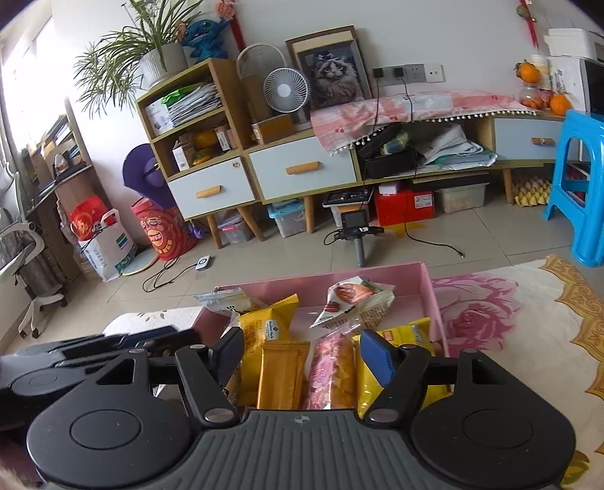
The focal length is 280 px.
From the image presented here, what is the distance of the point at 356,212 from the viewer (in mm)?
886

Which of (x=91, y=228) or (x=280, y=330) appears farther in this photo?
(x=91, y=228)

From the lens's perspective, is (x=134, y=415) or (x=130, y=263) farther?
(x=130, y=263)

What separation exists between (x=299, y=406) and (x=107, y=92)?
60.09 inches

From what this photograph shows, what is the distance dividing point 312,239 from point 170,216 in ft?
2.388

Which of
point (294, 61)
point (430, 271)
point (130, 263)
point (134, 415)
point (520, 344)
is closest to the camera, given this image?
point (134, 415)

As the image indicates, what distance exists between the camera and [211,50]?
858mm

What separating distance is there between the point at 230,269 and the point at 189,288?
19.3cm

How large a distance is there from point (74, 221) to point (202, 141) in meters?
0.957

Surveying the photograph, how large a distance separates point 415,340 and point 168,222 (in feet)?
4.442

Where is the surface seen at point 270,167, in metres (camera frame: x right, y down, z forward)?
(-0.119, -0.359, 0.977)

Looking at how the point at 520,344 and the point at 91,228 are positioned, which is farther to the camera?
the point at 91,228

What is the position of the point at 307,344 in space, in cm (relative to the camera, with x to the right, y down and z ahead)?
(0.3, 6.8, 23.9)

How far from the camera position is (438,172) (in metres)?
0.869

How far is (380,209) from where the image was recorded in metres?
1.003

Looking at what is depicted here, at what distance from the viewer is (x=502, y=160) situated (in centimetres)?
79.2

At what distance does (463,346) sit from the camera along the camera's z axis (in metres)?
0.224

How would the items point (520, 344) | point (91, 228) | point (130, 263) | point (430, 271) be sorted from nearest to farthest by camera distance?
point (520, 344), point (430, 271), point (91, 228), point (130, 263)

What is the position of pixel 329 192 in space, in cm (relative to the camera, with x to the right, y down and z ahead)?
(9.9, -28.5, 105.9)

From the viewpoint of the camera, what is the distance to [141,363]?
0.241 ft

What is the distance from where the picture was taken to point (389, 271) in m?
0.284

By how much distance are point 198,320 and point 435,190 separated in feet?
3.115

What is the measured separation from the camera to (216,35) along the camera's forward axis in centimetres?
84.1
